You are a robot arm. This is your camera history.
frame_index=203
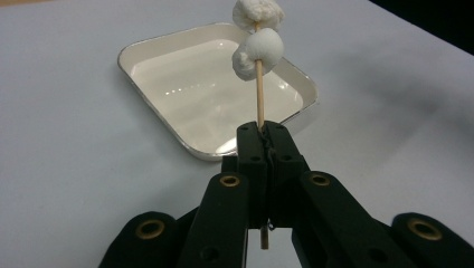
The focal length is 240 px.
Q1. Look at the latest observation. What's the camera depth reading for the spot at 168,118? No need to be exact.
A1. ~20 centimetres

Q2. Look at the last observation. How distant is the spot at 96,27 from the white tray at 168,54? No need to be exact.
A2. ~9 centimetres

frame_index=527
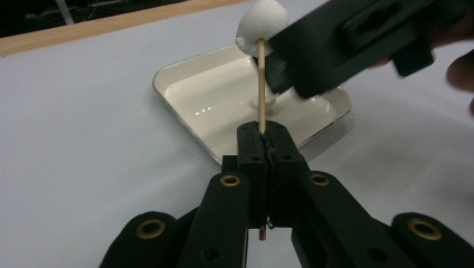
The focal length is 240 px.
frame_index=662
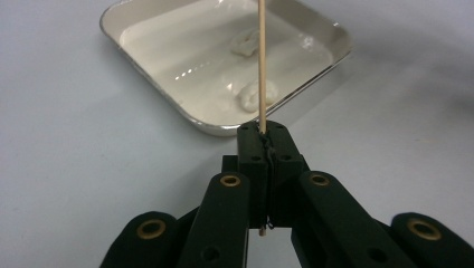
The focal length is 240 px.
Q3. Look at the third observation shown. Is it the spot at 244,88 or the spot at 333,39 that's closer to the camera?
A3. the spot at 244,88

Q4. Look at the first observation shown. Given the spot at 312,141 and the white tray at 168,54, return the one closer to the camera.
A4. the spot at 312,141

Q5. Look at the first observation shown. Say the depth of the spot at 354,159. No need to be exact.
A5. ~22 centimetres

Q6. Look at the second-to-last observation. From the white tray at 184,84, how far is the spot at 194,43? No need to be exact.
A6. ~9 centimetres

